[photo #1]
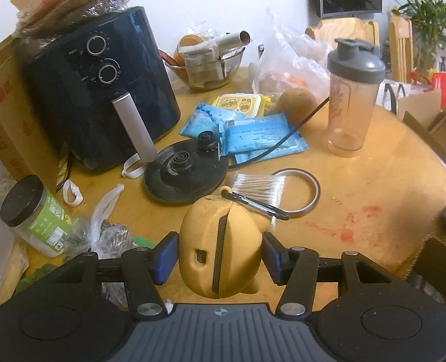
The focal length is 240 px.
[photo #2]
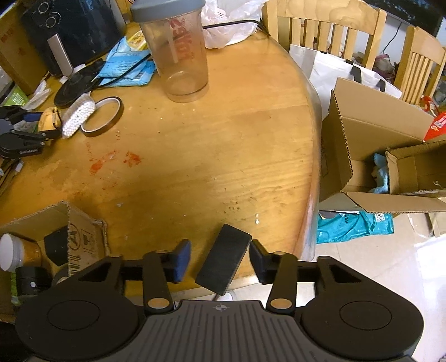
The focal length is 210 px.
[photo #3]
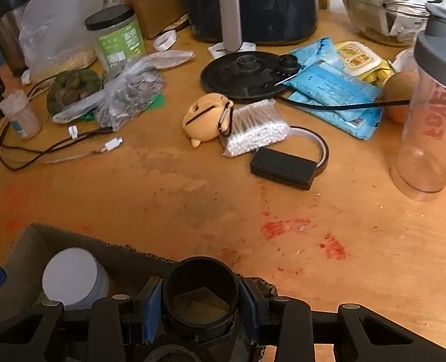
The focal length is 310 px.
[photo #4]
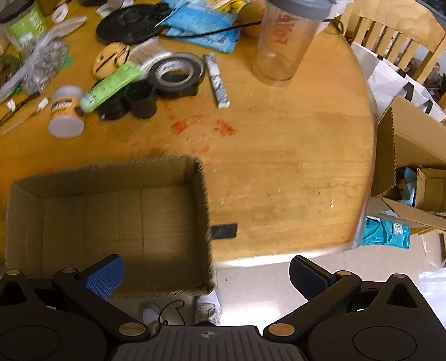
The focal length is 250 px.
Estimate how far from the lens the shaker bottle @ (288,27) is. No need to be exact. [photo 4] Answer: 0.28 meters
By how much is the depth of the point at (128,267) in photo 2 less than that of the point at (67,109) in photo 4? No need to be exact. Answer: 0.20 meters
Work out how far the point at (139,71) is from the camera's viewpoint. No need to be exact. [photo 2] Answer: 0.31 meters
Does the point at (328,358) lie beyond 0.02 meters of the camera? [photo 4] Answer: yep
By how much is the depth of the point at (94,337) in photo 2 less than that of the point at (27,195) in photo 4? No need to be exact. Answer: 0.21 meters
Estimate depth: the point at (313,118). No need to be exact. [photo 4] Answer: 0.39 meters
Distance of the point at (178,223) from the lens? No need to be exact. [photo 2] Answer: 0.24 meters
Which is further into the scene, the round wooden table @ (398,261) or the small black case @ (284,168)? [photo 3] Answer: the small black case
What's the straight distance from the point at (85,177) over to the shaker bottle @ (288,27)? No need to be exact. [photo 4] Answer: 0.30 meters
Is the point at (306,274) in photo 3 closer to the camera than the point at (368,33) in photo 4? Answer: yep
